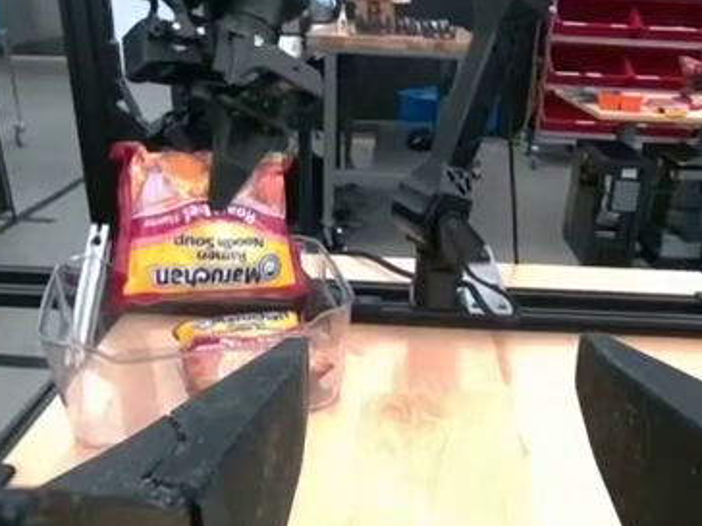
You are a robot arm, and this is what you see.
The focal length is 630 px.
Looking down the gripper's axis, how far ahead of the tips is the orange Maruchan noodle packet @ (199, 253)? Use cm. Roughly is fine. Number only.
36

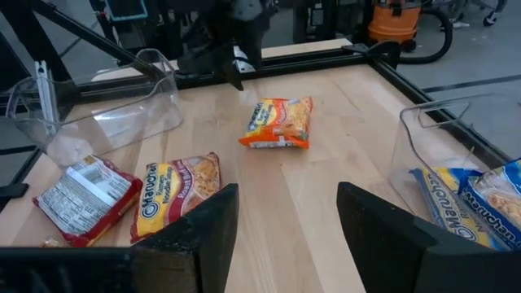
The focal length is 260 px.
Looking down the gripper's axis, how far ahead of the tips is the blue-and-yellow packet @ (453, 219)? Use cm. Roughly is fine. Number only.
15

